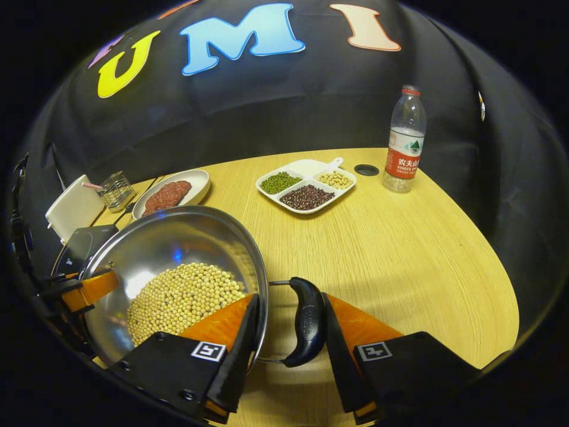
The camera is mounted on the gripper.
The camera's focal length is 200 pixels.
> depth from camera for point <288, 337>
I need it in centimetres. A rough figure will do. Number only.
15
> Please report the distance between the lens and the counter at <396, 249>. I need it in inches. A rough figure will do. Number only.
9
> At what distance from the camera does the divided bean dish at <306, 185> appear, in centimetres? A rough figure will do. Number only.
36
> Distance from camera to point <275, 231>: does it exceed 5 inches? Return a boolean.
true
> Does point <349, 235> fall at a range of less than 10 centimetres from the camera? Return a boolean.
false
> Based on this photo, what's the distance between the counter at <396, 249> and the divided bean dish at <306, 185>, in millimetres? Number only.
210
